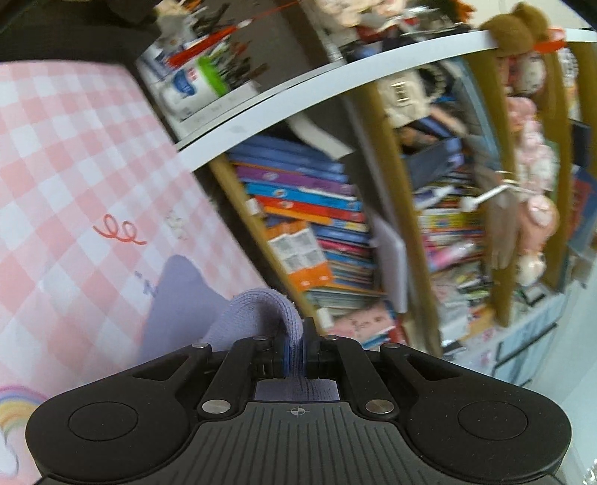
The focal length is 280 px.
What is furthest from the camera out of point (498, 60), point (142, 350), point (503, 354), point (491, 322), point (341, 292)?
point (503, 354)

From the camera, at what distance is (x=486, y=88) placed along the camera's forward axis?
1.311 ft

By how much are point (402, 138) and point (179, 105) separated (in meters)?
0.425

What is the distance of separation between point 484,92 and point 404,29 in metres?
0.212

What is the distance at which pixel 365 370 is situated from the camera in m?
0.078

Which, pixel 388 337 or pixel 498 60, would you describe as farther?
pixel 388 337

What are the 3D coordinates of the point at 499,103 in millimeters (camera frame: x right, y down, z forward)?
(411, -317, 393)

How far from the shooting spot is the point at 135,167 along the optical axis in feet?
0.850

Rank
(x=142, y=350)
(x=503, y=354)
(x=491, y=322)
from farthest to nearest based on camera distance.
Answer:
(x=503, y=354) > (x=491, y=322) > (x=142, y=350)

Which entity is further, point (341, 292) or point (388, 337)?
point (388, 337)

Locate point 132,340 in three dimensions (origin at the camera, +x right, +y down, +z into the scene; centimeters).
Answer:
(-12.1, 6.0, 17.0)

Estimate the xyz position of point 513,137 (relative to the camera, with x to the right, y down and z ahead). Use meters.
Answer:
(0.462, -0.261, 0.427)

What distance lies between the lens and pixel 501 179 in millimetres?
477

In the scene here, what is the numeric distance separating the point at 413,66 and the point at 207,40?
331 millimetres

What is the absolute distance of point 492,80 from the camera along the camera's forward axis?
1.231 ft

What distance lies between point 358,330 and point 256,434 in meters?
0.660

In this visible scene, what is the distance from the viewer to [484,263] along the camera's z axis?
0.699 metres

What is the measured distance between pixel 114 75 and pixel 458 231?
31.15 inches

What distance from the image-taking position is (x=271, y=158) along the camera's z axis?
503mm

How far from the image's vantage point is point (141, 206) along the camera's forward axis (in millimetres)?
248

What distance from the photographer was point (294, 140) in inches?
19.56

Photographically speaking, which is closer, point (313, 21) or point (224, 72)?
point (313, 21)

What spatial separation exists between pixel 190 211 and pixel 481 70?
0.613m
